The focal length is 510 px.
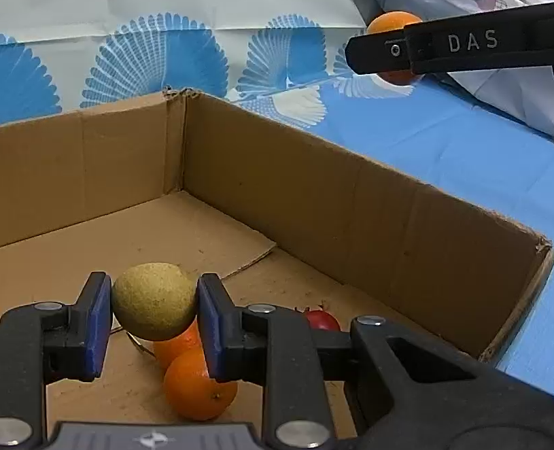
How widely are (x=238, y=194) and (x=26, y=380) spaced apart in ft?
1.254

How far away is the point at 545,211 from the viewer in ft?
1.960

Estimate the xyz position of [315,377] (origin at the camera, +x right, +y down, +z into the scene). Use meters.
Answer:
(0.007, 0.025, 0.082)

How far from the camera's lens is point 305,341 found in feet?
0.313

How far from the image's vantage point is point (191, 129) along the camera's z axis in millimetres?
464

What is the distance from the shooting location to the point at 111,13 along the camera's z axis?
630mm

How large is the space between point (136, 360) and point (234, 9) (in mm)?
665

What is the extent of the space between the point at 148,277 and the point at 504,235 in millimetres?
233

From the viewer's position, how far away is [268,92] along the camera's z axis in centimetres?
89.2

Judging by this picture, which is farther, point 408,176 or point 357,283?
point 357,283

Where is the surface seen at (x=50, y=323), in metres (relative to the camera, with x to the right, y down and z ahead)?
(-0.048, 0.023, 0.100)

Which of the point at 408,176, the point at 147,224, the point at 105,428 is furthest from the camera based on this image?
the point at 147,224

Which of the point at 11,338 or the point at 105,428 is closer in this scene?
the point at 105,428

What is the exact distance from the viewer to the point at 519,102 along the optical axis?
0.900m

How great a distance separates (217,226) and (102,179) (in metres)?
0.110

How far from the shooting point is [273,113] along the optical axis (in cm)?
79.2

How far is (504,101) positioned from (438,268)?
29.23 inches

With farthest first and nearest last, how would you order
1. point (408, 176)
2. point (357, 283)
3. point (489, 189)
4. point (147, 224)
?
1. point (489, 189)
2. point (147, 224)
3. point (357, 283)
4. point (408, 176)

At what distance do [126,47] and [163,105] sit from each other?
0.292 meters

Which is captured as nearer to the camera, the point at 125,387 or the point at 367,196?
the point at 125,387

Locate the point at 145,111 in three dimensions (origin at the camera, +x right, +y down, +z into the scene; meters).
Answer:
(-0.114, -0.099, 0.423)

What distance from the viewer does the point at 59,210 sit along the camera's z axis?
0.405 meters

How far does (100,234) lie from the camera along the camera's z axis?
41.6 cm
